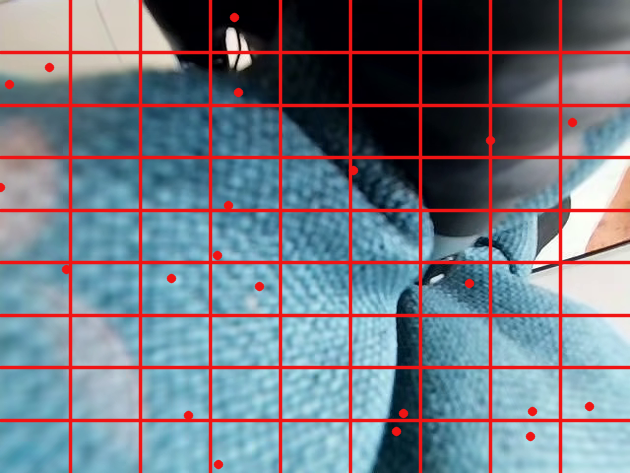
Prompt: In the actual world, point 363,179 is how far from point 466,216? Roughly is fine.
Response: 28 millimetres

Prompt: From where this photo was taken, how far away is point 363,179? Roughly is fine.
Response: 64 millimetres

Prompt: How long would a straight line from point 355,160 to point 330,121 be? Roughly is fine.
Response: 9 millimetres

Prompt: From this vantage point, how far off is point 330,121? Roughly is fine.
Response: 60 millimetres

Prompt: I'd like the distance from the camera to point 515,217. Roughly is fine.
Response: 78 millimetres

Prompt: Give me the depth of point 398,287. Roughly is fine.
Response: 74 millimetres

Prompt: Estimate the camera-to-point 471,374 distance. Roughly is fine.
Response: 78 millimetres

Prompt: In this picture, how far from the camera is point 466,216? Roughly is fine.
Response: 73 millimetres

